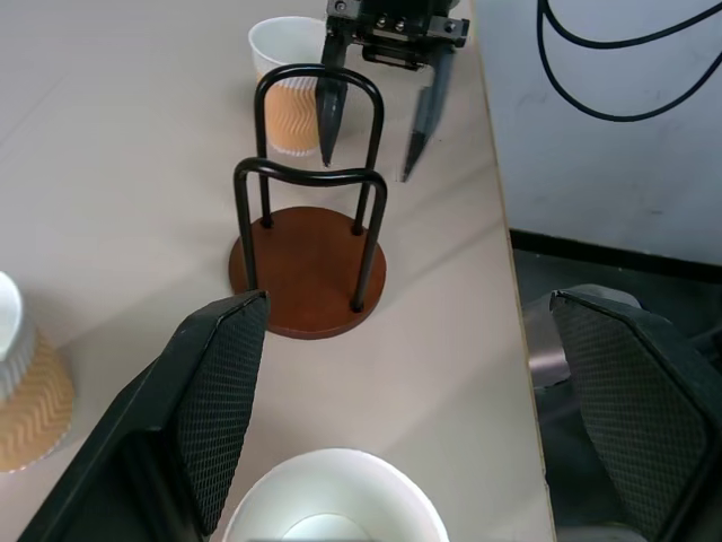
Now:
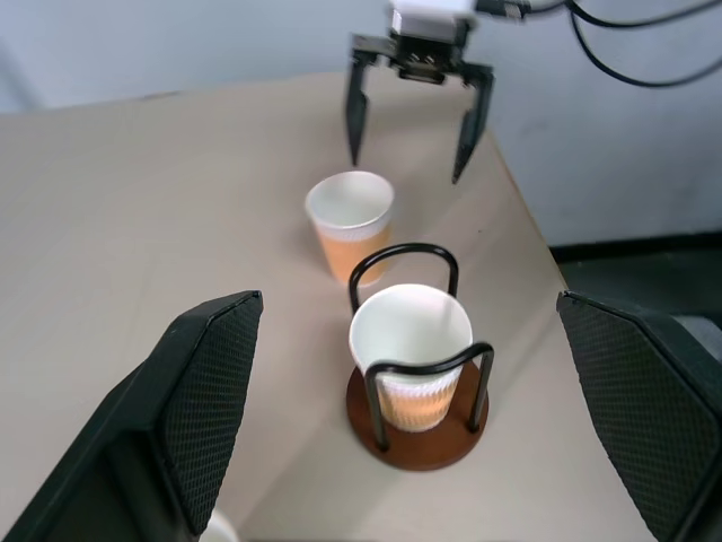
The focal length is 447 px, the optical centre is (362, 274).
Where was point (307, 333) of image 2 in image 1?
[215, 181]
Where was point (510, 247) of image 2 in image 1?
[460, 159]
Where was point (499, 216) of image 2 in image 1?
[459, 128]
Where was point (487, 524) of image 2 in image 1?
[341, 403]
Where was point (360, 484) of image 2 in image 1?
hidden
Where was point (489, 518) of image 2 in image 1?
[344, 398]
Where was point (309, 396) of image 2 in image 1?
[194, 239]
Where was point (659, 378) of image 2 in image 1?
on the gripper
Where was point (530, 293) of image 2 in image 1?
[465, 204]
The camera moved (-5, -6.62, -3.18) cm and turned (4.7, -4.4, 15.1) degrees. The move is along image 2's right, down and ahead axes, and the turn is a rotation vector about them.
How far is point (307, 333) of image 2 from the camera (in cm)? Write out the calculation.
Same point in image 1: (215, 181)
Lens distortion: small
With the camera's turn undone = (215, 181) rotated by (-4.7, 4.4, -15.1) degrees = (239, 255)
Parallax in y = 255 − 333 = -78 px
Pixels from centre = 255 − 274 = -19 px
Depth = (focal length × move down − pixels from centre × move ahead) / parallax = (447 × (-6.62) − (-19) × (-3.18)) / (-78) = (-2959.14 − 60.42) / (-78) = -3019.56 / (-78) = 38.7 cm
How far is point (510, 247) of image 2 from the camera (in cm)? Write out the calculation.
Same point in image 1: (460, 159)
Lens distortion: small
With the camera's turn undone = (460, 159) rotated by (-4.7, 4.4, -15.1) degrees = (465, 170)
Parallax in y = 170 − 247 = -77 px
Pixels from centre = 170 − 274 = -104 px
Depth = (focal length × move down − pixels from centre × move ahead) / parallax = (447 × (-6.62) − (-104) × (-3.18)) / (-77) = (-2959.14 − 330.72) / (-77) = -3289.86 / (-77) = 42.7 cm
